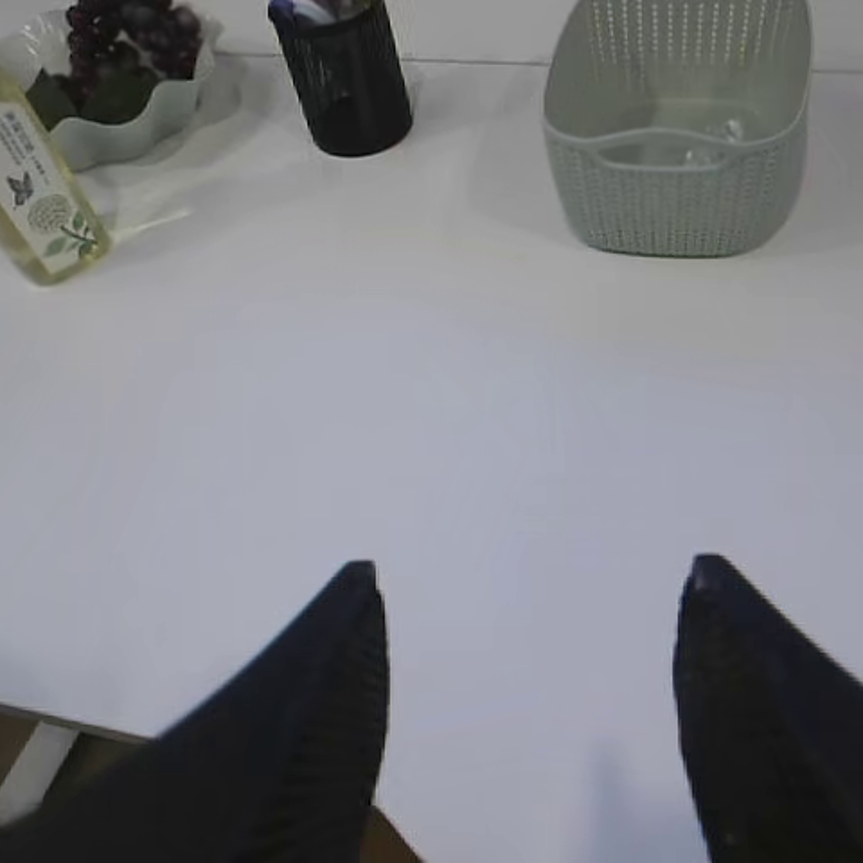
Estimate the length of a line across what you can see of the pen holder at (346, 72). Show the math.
Real size ≈ 7.7 cm
Edge pixels: (295, 87), (398, 61)
Apparent size = sqrt((398 - 295)^2 + (87 - 61)^2) = 106 px
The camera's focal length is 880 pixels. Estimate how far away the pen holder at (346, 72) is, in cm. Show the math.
Distance from the camera = focal length * real size / apparent size = 880 * 7.7 / 106 = 63.9 cm
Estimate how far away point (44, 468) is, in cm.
50.0
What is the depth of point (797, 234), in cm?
56.0
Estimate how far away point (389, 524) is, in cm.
45.0
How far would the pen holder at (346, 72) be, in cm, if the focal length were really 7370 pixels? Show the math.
Distance from the camera = focal length * real size / apparent size = 7370 * 7.7 / 106 = 535.4 cm
